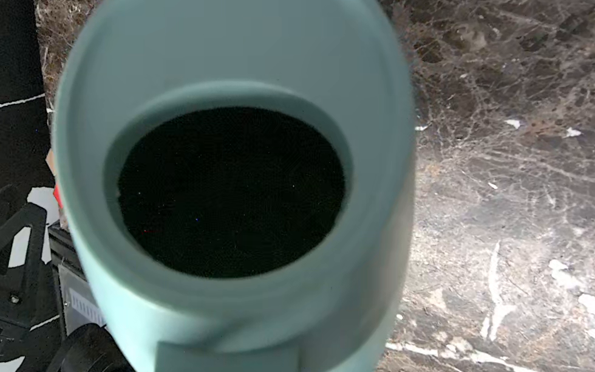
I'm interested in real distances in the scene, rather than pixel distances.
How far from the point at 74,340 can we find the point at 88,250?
450 mm

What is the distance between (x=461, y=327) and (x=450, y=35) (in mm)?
197

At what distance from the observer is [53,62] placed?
535mm

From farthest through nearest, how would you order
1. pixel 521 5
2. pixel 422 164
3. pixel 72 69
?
pixel 422 164 > pixel 521 5 > pixel 72 69

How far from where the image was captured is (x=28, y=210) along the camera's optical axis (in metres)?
0.275

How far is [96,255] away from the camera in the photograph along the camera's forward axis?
0.069 m

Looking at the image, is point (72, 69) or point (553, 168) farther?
point (553, 168)

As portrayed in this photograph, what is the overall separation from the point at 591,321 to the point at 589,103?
0.414 ft

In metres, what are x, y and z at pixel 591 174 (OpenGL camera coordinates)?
(0.166, 0.008, -0.276)

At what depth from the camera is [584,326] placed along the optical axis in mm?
300

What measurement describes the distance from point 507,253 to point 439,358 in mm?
99

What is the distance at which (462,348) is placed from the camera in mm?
344

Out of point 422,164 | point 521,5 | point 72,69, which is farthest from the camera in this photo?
point 422,164

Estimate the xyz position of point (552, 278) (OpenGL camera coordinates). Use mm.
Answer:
(157, -53, -301)

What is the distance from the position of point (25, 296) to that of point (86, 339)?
19.1cm

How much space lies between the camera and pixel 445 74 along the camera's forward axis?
0.974 ft

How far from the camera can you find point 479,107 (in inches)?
11.53

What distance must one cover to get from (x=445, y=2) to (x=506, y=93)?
0.218 feet

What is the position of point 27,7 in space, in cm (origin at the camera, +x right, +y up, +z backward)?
(-42.4, 26.2, -56.1)

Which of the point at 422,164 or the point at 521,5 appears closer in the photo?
the point at 521,5

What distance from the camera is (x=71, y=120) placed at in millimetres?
74

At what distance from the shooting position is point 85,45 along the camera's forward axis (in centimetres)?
7.7
